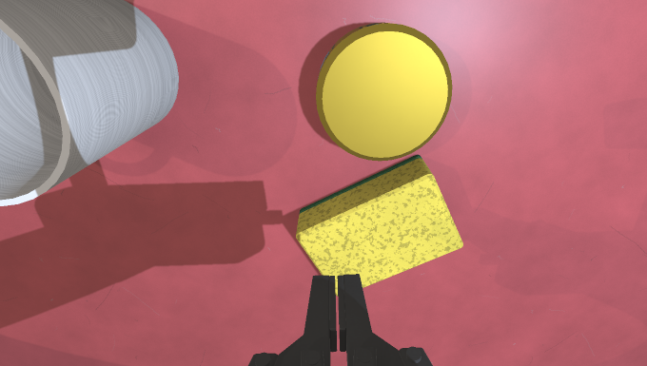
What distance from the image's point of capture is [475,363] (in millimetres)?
364

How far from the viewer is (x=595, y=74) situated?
9.01 inches

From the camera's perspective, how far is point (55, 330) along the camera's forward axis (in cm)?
34.7

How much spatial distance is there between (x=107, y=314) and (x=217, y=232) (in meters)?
0.149

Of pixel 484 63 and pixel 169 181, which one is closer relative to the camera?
pixel 484 63

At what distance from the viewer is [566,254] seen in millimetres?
298

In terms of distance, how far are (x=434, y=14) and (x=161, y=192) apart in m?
0.240

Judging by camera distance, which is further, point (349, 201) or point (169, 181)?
point (169, 181)

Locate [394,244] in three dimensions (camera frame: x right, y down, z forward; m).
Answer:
(0.053, 0.046, 0.249)

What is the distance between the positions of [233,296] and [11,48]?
24.1 cm

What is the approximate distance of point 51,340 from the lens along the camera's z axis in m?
0.354

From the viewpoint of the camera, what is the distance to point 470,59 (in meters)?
0.227

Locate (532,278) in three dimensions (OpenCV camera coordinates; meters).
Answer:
(0.197, 0.090, 0.311)

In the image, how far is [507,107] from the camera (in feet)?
0.790

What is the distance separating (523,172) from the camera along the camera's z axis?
263mm

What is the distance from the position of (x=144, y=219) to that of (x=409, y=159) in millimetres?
222
